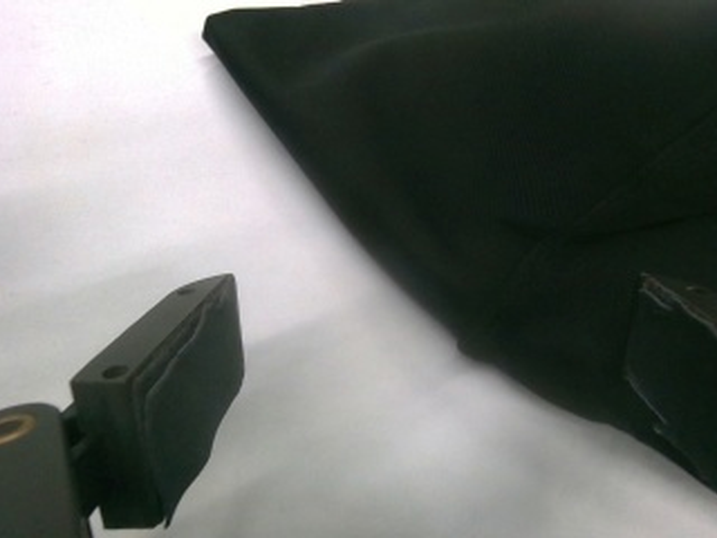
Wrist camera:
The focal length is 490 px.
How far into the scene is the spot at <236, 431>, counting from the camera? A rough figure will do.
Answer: Approx. 5 inches.
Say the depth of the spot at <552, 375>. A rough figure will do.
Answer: Approx. 4 inches.
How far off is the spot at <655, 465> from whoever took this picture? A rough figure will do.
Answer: Approx. 5 inches.
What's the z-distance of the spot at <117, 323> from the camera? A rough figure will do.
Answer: Approx. 5 inches.
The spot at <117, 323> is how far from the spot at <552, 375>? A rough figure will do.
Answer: Approx. 4 inches.
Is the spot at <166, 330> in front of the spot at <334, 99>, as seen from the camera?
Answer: Yes.
